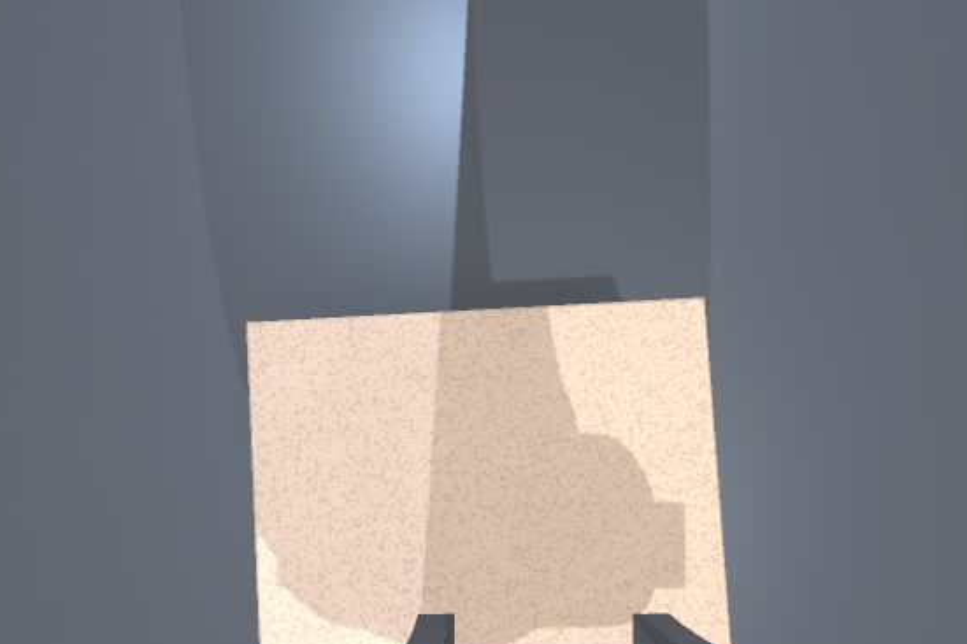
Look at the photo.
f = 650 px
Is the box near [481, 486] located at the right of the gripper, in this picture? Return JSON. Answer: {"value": false}
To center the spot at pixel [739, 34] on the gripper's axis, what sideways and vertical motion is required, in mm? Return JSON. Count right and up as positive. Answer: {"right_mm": 99, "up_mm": 206}
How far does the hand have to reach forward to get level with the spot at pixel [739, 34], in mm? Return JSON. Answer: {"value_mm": 111}
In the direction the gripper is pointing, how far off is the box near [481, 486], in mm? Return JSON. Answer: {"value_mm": 27}
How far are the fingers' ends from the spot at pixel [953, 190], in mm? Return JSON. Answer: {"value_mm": 259}
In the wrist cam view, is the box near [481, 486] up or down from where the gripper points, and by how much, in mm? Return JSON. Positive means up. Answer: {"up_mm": 30}
